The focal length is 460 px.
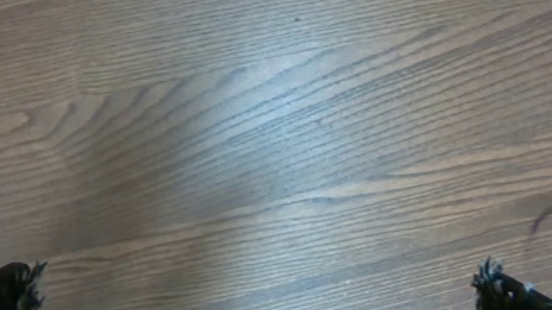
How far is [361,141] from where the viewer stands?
1.336ft

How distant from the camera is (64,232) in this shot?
0.376m

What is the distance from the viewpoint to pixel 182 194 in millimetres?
388

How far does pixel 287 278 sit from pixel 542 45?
322 millimetres

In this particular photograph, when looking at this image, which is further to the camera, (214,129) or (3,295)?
(214,129)

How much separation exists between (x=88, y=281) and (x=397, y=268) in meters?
0.267

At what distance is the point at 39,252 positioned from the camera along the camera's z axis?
0.374 m

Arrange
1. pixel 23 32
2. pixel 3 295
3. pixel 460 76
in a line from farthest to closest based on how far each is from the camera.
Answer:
pixel 460 76, pixel 23 32, pixel 3 295

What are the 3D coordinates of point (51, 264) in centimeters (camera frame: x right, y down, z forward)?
(-18.7, 9.1, 37.5)

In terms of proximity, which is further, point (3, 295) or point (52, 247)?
point (52, 247)

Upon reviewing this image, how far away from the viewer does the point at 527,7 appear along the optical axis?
426 mm

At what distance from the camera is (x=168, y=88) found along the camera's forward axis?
38.6 centimetres

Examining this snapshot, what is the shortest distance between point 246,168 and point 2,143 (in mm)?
205

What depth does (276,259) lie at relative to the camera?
0.399 meters

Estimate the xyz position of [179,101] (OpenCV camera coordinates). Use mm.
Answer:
(-83, -46, 387)

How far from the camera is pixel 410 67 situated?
0.412 metres

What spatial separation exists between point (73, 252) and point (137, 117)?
12.4 centimetres

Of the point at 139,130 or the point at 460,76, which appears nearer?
the point at 139,130

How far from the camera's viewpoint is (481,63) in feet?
1.381

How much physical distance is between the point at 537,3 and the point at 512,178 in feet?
0.549

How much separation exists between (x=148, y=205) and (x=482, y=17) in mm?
348

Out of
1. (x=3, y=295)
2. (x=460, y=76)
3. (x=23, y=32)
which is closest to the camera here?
(x=3, y=295)

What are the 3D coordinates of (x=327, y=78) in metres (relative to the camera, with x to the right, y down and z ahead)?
(0.045, -0.068, 0.403)
